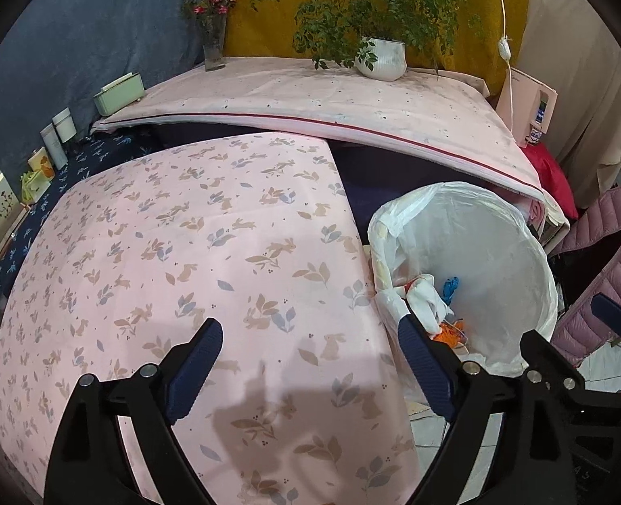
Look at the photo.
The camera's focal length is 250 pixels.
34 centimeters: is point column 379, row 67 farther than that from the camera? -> yes
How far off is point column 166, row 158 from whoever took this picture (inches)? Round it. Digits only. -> 15
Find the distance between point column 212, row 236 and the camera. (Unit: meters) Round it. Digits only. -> 0.27
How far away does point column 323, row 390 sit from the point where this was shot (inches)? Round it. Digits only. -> 7
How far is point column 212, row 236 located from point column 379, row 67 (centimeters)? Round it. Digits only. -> 67
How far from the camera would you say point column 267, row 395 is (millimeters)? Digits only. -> 167
